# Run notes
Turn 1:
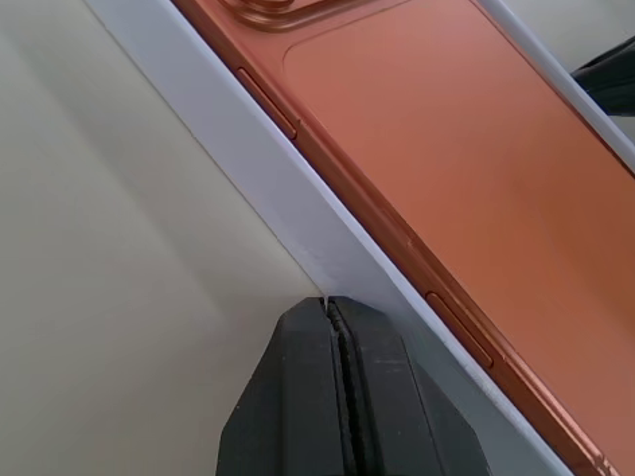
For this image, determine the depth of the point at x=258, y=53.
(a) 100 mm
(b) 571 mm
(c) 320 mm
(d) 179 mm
a
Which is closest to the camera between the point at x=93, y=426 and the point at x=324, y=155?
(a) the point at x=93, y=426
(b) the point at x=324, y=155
a
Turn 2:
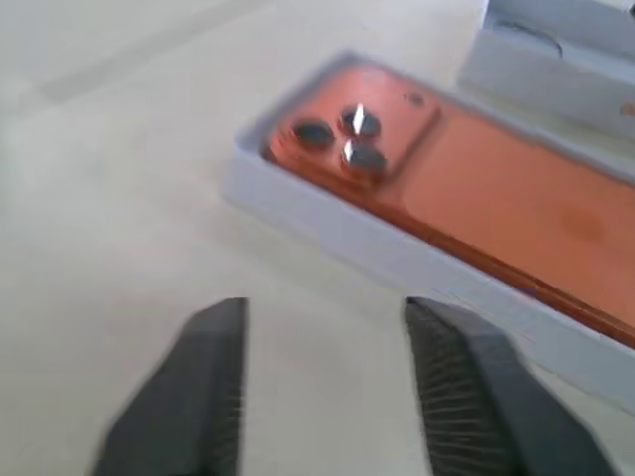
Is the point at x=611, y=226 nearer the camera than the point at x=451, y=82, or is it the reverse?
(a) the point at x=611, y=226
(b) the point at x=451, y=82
a
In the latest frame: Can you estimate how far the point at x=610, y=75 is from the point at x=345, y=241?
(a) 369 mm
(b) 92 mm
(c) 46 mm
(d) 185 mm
d
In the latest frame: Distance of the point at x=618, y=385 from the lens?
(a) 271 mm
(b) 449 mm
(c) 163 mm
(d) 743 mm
c
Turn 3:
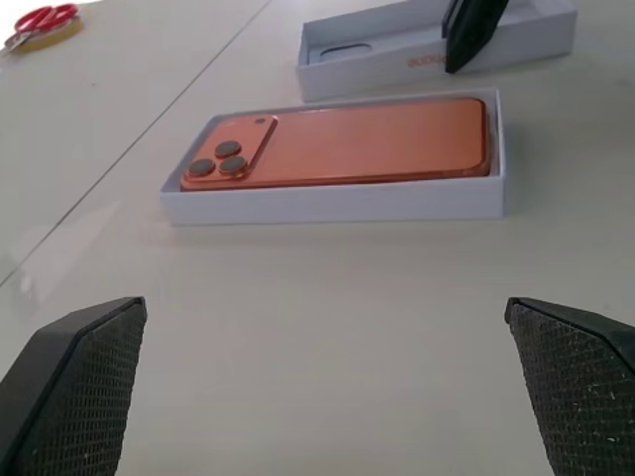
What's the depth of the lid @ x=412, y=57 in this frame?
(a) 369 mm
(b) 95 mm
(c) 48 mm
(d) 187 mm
a
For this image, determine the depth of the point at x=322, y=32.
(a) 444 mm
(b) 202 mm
a
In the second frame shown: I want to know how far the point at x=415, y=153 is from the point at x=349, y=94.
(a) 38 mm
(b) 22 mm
a
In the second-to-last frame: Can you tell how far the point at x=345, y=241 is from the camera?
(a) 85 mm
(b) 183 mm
b
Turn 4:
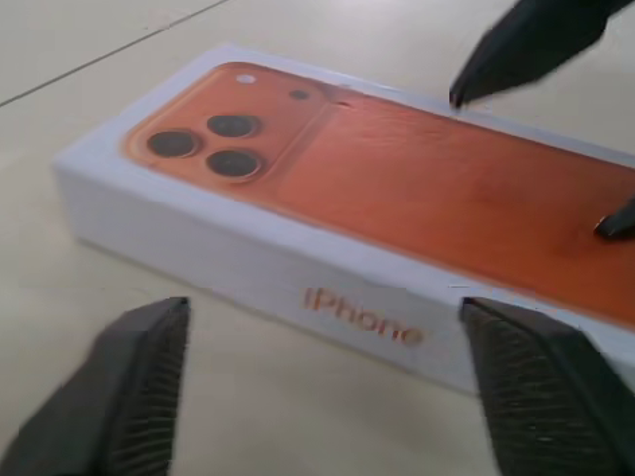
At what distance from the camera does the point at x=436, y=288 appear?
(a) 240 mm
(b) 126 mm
b
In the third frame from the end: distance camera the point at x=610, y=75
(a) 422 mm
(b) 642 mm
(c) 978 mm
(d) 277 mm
d
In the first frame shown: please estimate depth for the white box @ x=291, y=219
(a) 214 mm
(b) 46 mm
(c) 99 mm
c
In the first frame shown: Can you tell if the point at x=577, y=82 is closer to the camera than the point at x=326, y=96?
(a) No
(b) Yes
a
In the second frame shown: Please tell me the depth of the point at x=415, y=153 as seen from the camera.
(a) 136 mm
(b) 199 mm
b
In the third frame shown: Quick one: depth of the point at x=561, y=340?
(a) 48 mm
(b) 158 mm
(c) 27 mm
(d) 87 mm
d
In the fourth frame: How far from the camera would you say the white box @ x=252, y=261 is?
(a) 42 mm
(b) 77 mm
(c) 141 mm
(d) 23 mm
c
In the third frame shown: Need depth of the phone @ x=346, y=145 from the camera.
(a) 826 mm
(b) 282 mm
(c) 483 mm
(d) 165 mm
b
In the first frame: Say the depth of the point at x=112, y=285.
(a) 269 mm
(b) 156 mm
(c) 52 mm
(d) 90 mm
d
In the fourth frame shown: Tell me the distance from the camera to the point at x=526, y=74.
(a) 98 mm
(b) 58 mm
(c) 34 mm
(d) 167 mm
d
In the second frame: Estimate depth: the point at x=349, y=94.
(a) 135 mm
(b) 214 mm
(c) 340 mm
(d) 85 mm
b
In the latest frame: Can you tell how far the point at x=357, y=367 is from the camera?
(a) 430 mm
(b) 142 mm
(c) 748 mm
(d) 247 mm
b
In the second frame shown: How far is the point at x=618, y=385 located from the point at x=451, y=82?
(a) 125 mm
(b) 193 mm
b
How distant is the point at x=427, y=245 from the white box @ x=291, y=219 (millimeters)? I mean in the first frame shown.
25 mm
